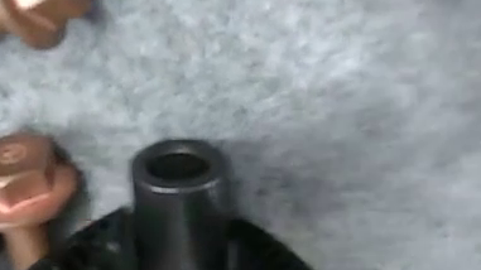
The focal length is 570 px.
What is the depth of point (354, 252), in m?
0.13
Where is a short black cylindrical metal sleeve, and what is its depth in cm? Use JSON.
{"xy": [181, 205], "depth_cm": 10.4}
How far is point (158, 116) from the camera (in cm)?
11.3
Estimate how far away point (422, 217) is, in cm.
12.3
